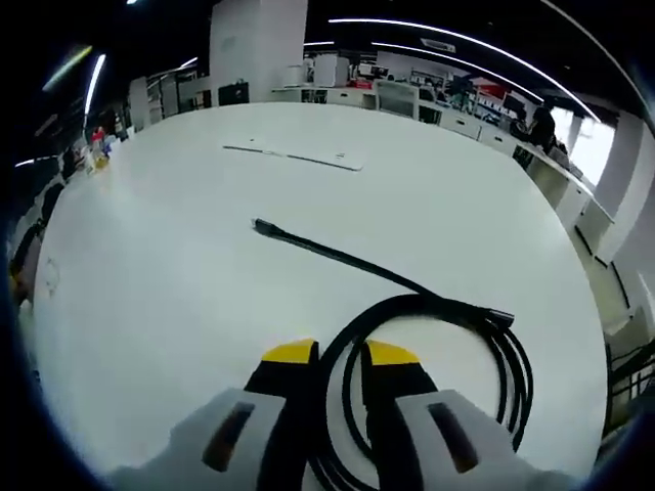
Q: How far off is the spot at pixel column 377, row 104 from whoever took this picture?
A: about 165.8 cm
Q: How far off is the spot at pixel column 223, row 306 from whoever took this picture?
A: about 13.7 cm
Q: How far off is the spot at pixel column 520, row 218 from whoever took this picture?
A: about 26.2 cm
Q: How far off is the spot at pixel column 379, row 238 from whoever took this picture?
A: about 19.8 cm
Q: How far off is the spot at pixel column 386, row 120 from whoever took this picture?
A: about 62.2 cm
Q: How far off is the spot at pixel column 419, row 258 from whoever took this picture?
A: about 18.4 cm
